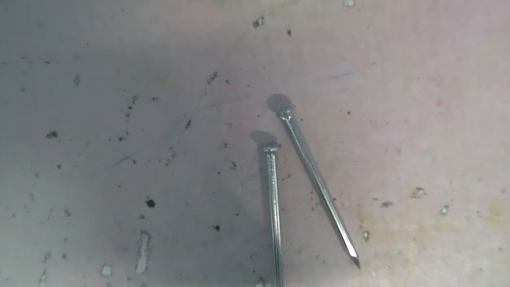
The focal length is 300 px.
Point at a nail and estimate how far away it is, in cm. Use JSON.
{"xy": [287, 113], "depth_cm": 9.7}
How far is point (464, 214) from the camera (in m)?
0.102
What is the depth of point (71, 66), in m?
0.100
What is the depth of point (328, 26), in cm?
9.4
